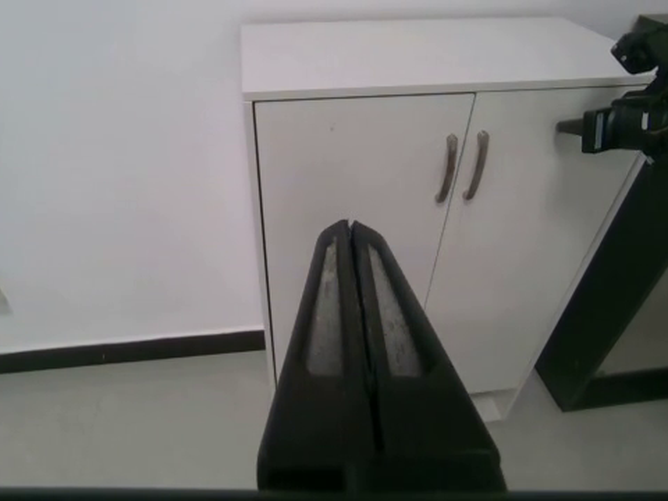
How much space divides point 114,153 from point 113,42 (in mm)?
175

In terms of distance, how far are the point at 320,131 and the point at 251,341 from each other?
0.715 m

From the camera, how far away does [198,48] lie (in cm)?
65.9

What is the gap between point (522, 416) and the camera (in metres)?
1.021

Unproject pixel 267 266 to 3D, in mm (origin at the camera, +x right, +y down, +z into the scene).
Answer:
(-84, 20, 571)

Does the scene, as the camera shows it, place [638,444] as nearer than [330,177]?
No

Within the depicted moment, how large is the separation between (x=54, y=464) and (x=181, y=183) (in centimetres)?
63.2

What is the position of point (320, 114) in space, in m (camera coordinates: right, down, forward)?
(-0.014, -0.137, 0.462)

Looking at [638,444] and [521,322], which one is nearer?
[521,322]

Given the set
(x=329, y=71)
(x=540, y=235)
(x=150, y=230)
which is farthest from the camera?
(x=150, y=230)

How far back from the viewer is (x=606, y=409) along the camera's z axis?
1051 millimetres

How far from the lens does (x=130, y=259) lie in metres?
0.874

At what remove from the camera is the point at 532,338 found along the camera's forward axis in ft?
2.649

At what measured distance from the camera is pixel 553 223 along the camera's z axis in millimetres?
635

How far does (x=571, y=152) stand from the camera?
0.561m

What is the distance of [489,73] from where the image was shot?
50.2 cm

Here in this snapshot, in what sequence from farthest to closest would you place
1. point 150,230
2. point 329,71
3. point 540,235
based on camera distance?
point 150,230
point 540,235
point 329,71

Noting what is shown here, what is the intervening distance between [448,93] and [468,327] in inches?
16.20

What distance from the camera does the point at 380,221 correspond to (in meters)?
0.571

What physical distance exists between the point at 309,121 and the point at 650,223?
606 millimetres

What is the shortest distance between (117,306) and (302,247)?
582mm

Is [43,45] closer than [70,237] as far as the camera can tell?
Yes

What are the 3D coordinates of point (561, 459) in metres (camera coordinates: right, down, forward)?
(0.474, 0.438, 0.966)
